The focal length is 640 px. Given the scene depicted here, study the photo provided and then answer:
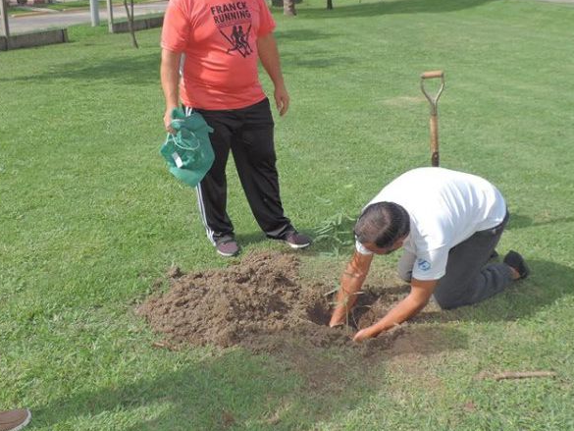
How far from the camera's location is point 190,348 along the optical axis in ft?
11.2

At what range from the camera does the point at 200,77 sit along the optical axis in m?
4.03

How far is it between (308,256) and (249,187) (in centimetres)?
64

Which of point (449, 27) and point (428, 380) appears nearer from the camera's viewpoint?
point (428, 380)

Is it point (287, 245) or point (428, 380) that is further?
point (287, 245)

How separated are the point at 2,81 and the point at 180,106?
8.76 m

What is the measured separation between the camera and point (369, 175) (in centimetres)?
618

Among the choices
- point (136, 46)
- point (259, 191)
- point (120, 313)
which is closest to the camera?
point (120, 313)

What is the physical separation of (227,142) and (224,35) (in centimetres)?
69

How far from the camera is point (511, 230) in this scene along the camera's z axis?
194 inches

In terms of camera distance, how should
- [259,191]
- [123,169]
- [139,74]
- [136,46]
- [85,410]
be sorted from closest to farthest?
[85,410] → [259,191] → [123,169] → [139,74] → [136,46]

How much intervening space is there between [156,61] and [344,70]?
4386mm

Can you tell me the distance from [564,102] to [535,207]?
446cm

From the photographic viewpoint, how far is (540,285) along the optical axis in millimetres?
4113

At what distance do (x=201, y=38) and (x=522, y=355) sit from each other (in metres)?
2.54

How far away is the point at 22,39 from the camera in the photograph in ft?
55.4

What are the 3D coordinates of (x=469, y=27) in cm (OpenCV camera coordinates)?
(547, -565, 1957)

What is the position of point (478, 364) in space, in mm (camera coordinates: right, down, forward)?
(956, 748, 3327)

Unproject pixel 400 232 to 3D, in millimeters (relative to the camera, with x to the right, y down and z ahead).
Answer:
(526, 76, 3029)

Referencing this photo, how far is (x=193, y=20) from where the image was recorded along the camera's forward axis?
3817 mm

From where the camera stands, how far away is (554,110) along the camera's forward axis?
343 inches

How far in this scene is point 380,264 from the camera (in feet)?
14.4

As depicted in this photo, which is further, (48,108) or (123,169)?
(48,108)
